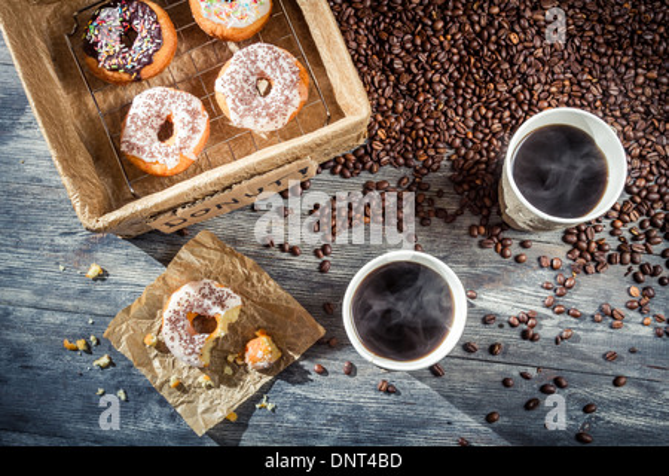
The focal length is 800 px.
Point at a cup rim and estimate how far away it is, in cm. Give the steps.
Pixel: (457, 310)
Edge pixels: (344, 326), (466, 295)
Apparent size = sqrt((466 - 344)^2 + (326 - 295)^2) = 126 px
Real size ≈ 9.4 cm
Depth = focal length * real size / apparent size = 800 * 9.4 / 126 = 59.7 cm
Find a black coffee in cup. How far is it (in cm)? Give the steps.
Pixel: (402, 311)
Edge pixels: (356, 326), (451, 295)
Apparent size = sqrt((451 - 356)^2 + (326 - 295)^2) = 100 px
Real size ≈ 7.6 cm
Depth = focal length * real size / apparent size = 800 * 7.6 / 100 = 60.8 cm
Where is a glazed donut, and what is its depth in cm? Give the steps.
Pixel: (249, 92)
Edge pixels: (216, 98), (308, 76)
Apparent size = sqrt((308 - 216)^2 + (98 - 76)^2) = 95 px
Real size ≈ 7.5 cm
Depth = focal length * real size / apparent size = 800 * 7.5 / 95 = 63.2 cm
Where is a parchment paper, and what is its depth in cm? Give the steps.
Pixel: (241, 332)
Edge pixels: (137, 368), (290, 296)
Apparent size = sqrt((290 - 137)^2 + (368 - 296)^2) = 169 px
Real size ≈ 14.0 cm
Depth = focal length * real size / apparent size = 800 * 14.0 / 169 = 66.3 cm
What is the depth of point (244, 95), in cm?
62.4
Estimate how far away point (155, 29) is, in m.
0.625
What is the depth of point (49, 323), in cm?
68.3
